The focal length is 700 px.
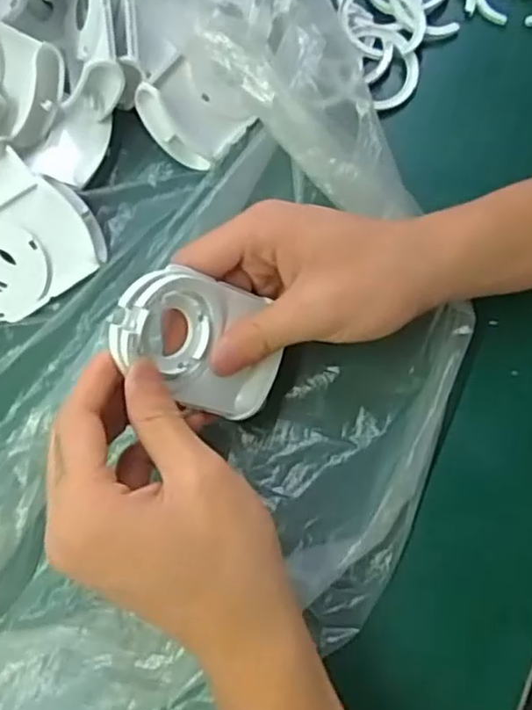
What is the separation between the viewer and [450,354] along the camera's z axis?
0.33 m

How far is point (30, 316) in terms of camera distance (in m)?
0.38

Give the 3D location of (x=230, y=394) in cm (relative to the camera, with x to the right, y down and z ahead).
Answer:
(-1.7, 1.8, 32.5)

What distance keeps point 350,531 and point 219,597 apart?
8.7 cm

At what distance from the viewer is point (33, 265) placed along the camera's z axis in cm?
37.6

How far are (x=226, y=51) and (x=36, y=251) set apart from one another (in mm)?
146

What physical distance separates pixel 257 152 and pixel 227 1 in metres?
0.10

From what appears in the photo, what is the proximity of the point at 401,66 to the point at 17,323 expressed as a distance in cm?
26.6

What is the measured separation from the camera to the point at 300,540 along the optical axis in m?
0.32

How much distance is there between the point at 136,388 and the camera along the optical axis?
0.28 metres

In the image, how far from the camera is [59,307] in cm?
38.0

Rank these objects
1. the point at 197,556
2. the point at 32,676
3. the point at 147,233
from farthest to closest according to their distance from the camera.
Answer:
1. the point at 147,233
2. the point at 32,676
3. the point at 197,556

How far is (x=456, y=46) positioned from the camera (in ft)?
1.35

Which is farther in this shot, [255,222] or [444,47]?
[444,47]

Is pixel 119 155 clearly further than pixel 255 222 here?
Yes

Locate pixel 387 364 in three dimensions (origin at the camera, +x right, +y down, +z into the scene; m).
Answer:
(0.061, 0.004, 0.353)

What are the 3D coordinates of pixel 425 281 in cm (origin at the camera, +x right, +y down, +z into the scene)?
(6.8, -3.2, 29.8)

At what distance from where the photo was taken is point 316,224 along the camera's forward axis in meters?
0.30

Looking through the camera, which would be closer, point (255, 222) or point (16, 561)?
point (255, 222)

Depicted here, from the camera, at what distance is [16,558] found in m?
0.34

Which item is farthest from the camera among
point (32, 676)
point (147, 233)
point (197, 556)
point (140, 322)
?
point (147, 233)

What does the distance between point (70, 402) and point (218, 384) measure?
0.248 ft

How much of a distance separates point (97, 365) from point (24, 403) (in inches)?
4.21
